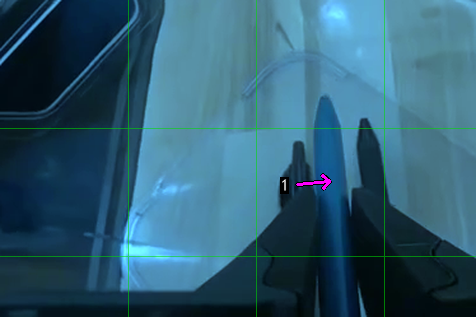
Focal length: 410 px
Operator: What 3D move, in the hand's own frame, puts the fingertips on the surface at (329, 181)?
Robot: Looks like 2 millimetres to the left, 8 millimetres up and 3 millimetres back.
